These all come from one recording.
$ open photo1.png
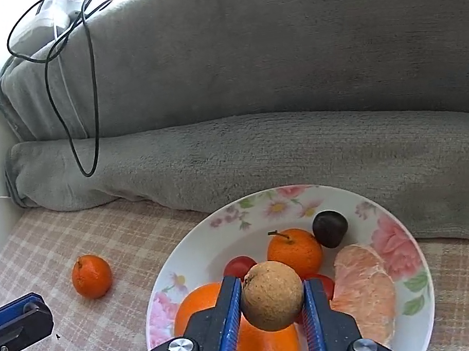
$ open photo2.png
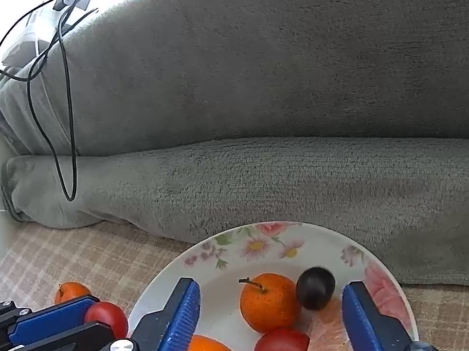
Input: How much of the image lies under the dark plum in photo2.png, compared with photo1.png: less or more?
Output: less
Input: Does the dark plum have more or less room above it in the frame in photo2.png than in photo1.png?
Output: more
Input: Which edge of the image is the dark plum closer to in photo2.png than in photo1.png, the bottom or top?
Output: bottom
